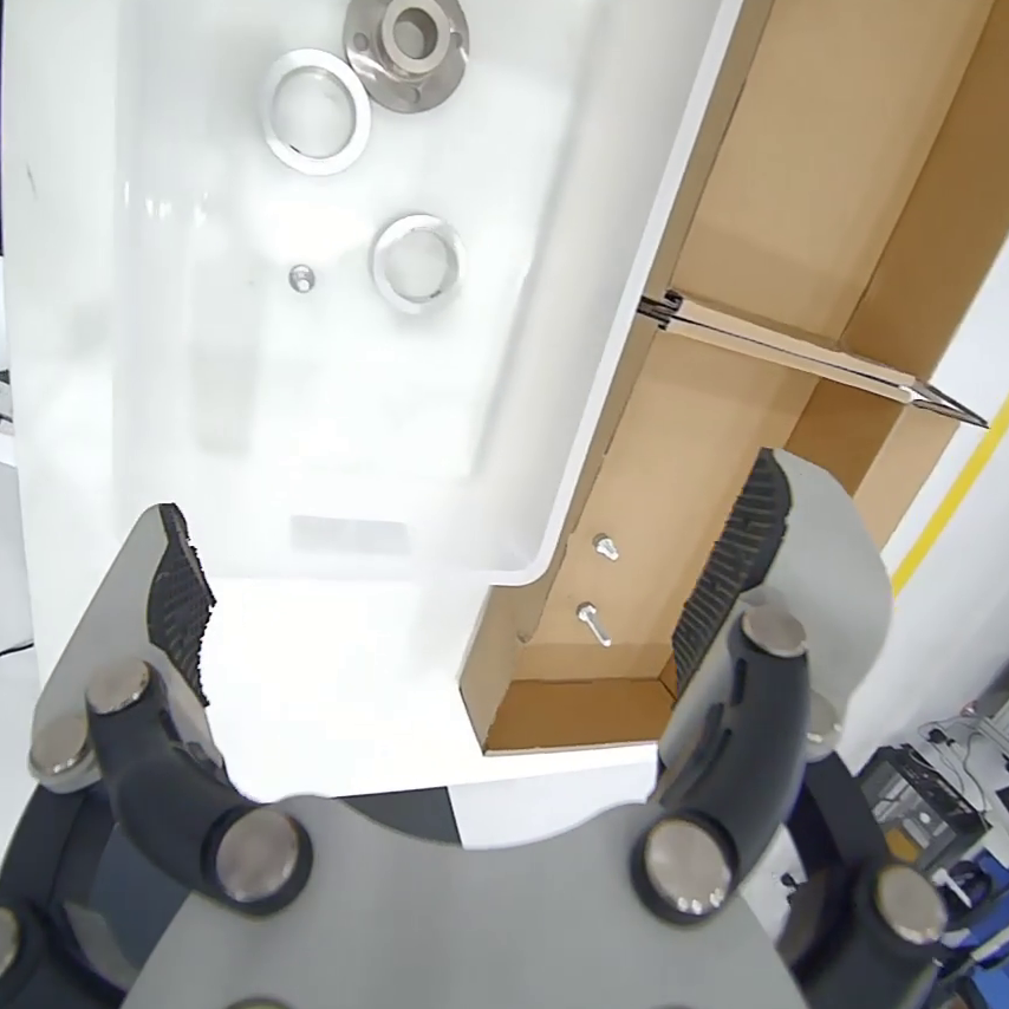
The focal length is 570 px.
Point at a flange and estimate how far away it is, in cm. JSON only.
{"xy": [410, 34], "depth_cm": 24.4}
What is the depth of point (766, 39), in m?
0.293
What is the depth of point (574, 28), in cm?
27.0
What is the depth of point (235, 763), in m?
0.437
